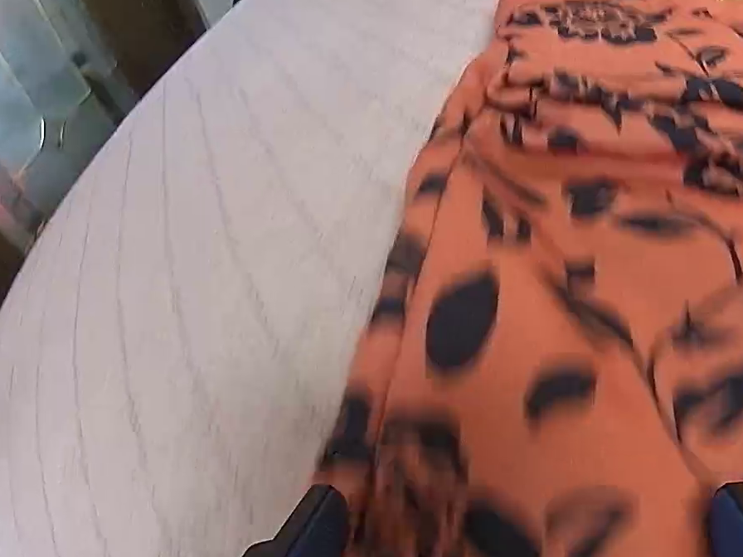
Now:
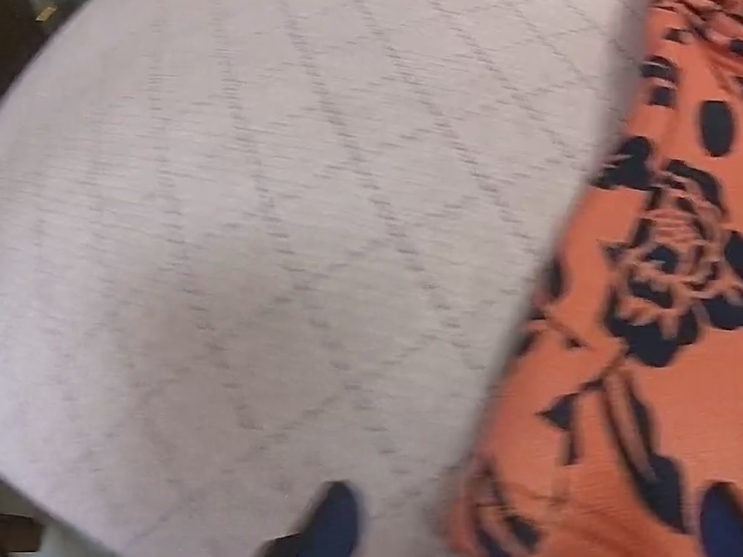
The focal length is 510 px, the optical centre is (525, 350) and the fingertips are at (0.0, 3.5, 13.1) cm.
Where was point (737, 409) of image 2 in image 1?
out of view
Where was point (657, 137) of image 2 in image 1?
[375, 384]
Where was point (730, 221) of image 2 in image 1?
[472, 486]
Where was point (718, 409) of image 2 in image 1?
out of view
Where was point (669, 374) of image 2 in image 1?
out of view
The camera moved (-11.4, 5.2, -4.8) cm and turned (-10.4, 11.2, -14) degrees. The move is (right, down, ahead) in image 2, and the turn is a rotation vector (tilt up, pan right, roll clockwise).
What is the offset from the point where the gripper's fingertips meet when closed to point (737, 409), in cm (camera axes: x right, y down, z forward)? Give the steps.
Match in image 1: out of view, so can't triangulate
Depth ≈ 13.8 cm
Right of the camera ≈ 6.2 cm
Down from the camera ≈ 1.7 cm
Offset = (right, down, depth) − fingertips = (6.2, 1.7, 13.8) − (0.0, 3.5, 13.1) = (6.2, -1.8, 0.7) cm
Between the fingers? no
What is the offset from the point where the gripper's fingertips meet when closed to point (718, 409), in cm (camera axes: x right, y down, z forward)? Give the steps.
Match in image 1: out of view, so can't triangulate
Depth ≈ 13.7 cm
Right of the camera ≈ 5.5 cm
Down from the camera ≈ 1.7 cm
Offset = (right, down, depth) − fingertips = (5.5, 1.7, 13.7) − (0.0, 3.5, 13.1) = (5.5, -1.8, 0.6) cm
Between the fingers? no
